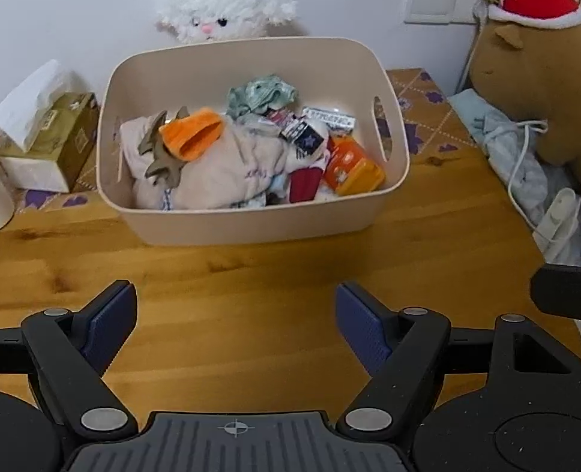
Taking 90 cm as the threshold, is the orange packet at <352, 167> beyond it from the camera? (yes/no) no
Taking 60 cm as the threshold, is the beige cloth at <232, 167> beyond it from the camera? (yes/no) no
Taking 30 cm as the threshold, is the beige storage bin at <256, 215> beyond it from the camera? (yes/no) yes
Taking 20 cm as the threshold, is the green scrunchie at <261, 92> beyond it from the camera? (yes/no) yes
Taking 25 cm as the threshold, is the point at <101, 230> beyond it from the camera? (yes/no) yes
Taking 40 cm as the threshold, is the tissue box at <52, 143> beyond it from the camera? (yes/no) yes
